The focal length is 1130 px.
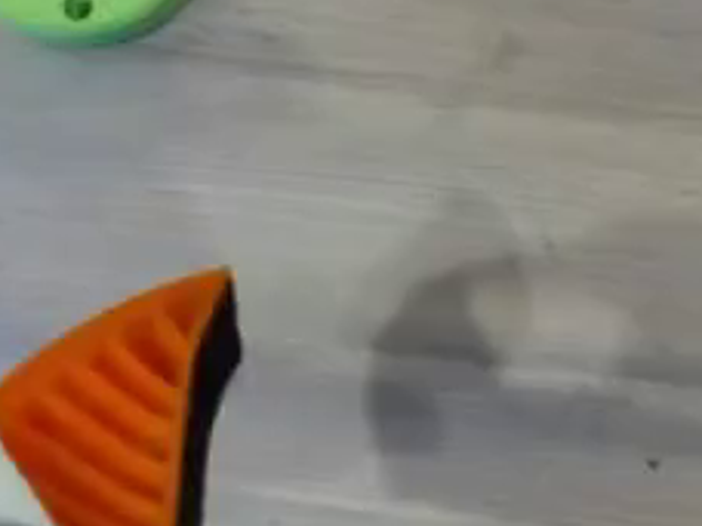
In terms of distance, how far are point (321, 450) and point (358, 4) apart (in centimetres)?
15.5

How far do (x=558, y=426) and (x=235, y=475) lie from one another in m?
0.11

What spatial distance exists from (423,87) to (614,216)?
0.08 meters

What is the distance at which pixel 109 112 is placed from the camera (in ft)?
1.32

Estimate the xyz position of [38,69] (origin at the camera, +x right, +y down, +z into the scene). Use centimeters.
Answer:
(-10.7, -6.8, 40.7)

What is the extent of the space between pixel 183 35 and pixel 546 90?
12.8cm

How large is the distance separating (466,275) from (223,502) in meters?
0.12

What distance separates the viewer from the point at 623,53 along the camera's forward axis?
0.38m

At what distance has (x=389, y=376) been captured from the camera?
0.39 meters

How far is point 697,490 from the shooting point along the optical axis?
376mm

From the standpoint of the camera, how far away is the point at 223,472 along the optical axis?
1.306ft

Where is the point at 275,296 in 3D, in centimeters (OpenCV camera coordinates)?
(-2.5, 1.2, 39.6)

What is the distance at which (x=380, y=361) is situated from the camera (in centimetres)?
39.1

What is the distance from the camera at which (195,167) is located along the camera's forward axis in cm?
40.0

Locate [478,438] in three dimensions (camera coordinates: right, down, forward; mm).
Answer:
(44, 60, 386)

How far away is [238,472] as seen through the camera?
398 millimetres

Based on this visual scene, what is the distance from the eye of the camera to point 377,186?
0.39 meters

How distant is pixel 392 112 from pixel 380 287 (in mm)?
61
